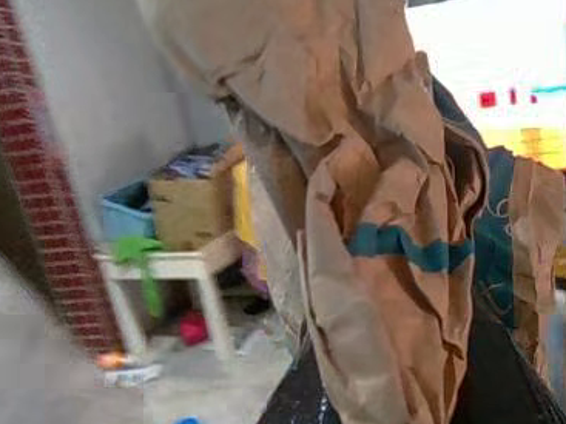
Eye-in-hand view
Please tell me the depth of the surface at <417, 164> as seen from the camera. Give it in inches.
2.7
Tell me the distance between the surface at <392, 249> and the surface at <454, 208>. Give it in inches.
0.4
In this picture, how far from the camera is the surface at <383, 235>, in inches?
2.5
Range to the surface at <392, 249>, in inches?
2.5
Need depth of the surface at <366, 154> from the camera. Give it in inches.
2.8
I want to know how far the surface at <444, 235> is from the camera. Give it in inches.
2.6
